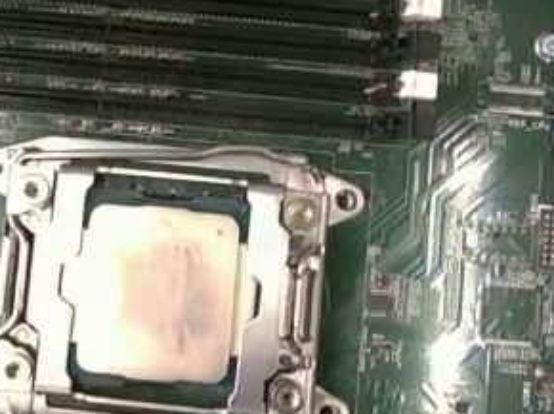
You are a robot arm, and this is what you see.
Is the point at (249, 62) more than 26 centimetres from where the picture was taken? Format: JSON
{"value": false}
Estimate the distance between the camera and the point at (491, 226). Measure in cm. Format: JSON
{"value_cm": 21.1}
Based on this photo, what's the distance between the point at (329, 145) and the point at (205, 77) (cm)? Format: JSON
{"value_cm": 3.8}
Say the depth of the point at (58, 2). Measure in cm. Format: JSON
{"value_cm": 19.5}
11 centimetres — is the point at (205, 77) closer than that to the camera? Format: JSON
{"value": false}
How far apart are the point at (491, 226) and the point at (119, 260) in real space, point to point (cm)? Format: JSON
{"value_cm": 9.9}
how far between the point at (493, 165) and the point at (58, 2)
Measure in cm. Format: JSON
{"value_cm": 12.4}
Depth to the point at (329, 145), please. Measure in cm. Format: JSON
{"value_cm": 20.6}
